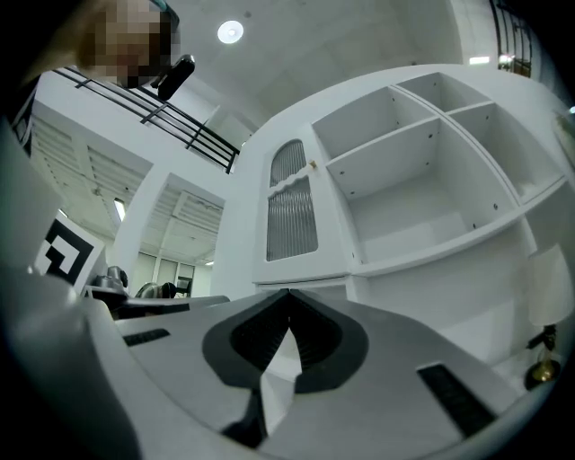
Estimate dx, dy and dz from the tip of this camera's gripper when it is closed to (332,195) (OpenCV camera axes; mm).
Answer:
(115, -131, 214)

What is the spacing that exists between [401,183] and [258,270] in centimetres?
60.5

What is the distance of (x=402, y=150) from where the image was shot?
0.996ft

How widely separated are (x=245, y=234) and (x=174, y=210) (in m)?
2.018

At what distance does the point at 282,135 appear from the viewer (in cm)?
133.5

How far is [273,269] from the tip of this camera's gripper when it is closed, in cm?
26.0

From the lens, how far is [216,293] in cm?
109.2

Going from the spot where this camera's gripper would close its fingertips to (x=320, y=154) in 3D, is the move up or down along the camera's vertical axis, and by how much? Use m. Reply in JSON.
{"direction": "up", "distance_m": 0.281}

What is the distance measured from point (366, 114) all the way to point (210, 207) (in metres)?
2.461

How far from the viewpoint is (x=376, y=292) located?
1.230 ft

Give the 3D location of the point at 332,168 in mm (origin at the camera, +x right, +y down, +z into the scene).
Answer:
(136, -181, 390)

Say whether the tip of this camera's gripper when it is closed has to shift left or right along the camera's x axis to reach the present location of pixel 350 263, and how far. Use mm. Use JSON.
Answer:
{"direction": "right", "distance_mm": 137}

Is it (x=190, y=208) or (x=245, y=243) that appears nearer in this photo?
(x=245, y=243)

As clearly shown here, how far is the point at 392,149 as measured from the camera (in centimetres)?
30.8

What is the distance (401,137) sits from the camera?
0.887ft

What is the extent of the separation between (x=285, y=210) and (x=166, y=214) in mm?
2899

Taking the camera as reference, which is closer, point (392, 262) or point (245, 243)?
point (392, 262)

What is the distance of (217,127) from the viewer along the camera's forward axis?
288.7 centimetres

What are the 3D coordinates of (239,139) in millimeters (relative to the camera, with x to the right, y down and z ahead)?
(-1397, -2461, 3321)

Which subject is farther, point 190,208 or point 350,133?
point 190,208

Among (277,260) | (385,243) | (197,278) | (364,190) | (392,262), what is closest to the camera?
(392,262)

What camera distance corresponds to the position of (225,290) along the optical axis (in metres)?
1.002

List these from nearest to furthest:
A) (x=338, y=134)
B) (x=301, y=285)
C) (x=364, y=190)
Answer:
1. (x=301, y=285)
2. (x=364, y=190)
3. (x=338, y=134)

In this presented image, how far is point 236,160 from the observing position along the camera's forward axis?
237.8 cm

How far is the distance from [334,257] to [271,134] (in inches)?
73.49

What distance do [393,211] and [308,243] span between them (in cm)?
35.9

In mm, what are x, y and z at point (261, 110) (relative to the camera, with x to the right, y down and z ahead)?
(-755, -3237, 3070)
